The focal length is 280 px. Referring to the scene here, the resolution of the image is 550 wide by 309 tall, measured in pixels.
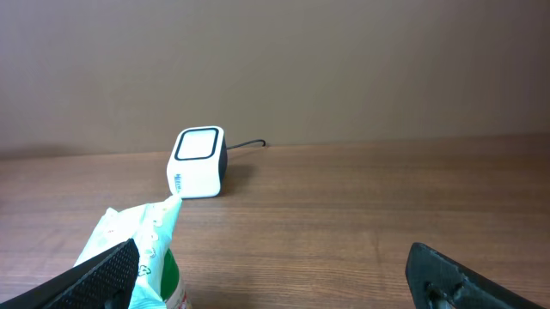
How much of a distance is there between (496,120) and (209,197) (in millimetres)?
579

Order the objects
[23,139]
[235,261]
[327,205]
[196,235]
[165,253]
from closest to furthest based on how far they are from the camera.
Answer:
[165,253], [235,261], [196,235], [327,205], [23,139]

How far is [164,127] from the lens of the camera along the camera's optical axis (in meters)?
0.66

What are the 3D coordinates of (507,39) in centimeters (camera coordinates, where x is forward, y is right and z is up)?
(48.9, 41.7, 20.2)

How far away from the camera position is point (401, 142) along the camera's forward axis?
0.58m

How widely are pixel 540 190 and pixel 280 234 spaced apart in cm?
37.7

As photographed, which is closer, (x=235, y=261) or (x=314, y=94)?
(x=235, y=261)

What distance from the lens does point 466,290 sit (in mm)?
67

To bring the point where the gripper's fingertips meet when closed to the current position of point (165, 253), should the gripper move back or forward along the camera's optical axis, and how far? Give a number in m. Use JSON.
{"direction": "forward", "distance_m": 0.140}

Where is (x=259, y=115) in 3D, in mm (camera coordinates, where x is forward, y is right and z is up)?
(616, -29, 85)

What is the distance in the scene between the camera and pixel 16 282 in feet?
1.14

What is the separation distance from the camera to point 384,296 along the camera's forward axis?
0.28 meters

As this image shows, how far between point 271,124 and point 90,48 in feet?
1.40

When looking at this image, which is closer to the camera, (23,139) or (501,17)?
(501,17)

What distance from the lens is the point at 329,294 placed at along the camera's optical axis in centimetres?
28.4

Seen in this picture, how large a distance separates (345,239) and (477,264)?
0.457 feet

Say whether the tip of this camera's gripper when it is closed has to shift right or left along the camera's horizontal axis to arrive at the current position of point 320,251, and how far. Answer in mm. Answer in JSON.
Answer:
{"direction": "right", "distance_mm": 59}

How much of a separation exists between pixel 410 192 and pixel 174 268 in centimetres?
35.0

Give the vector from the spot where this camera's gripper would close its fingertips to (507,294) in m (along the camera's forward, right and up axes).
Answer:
(-0.034, 0.052, 0.004)

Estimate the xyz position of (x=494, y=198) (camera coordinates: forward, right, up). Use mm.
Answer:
(390, 315, -64)

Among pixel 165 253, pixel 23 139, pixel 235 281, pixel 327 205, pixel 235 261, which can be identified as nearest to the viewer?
pixel 165 253

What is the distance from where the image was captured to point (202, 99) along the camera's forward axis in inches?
24.29

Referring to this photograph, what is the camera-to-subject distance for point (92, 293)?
2.81 inches

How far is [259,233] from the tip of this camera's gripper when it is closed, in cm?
29.3

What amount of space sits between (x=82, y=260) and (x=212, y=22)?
18.54 inches

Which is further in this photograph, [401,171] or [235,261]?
[401,171]

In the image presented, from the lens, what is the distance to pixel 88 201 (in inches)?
19.94
